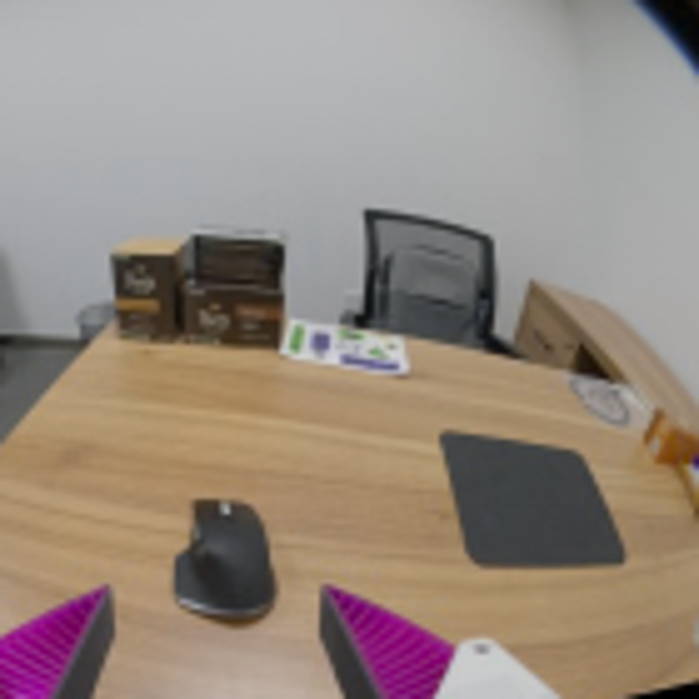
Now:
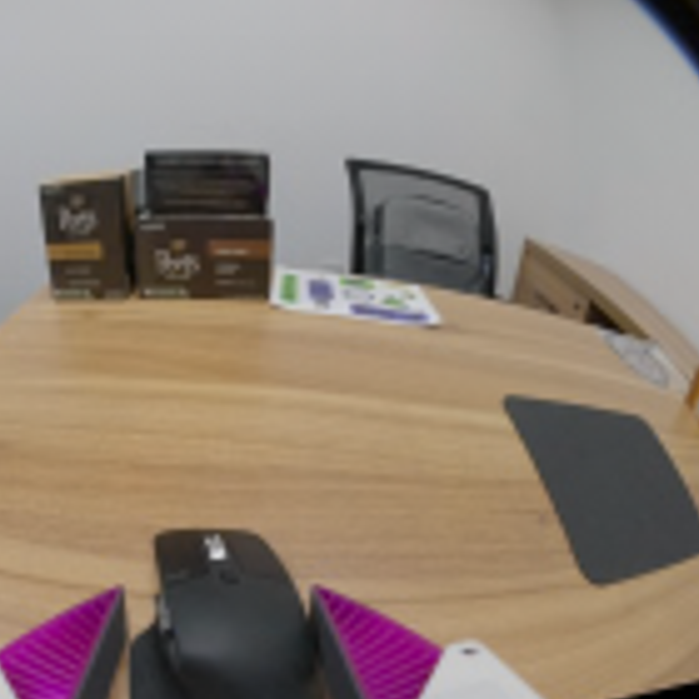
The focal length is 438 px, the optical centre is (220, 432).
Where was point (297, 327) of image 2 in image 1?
[296, 373]
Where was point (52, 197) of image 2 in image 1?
[121, 263]
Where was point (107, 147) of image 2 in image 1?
[153, 177]
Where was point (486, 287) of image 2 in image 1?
[481, 329]
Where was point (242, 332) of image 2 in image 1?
[257, 375]
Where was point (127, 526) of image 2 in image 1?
[175, 496]
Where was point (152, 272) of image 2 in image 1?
[195, 324]
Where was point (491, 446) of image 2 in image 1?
[418, 466]
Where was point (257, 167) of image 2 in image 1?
[274, 252]
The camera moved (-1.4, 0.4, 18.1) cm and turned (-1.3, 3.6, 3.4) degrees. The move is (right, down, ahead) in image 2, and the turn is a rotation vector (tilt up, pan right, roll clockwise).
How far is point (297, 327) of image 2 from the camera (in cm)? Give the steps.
Same point in image 1: (296, 373)
Lens distortion: small
Without the rotation = (296, 373) rotated by (1.3, -3.6, -3.4) degrees = (264, 360)
Disparity in x = 264 - 297 = -33 px
Pixels from centre = 264 - 220 = 44 px
Depth = (focal length * move right - pixels from centre * move ahead) / disparity = (438 * (-1.4) - 44 * 18.1) / (-33) = (-613.2 - 796.4) / (-33) = -1409.6 / (-33) = 42.7 cm
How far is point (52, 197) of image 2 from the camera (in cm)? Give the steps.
Same point in image 1: (121, 263)
Lens distortion: too large to triangulate
Depth by eye ~ 39.8 cm
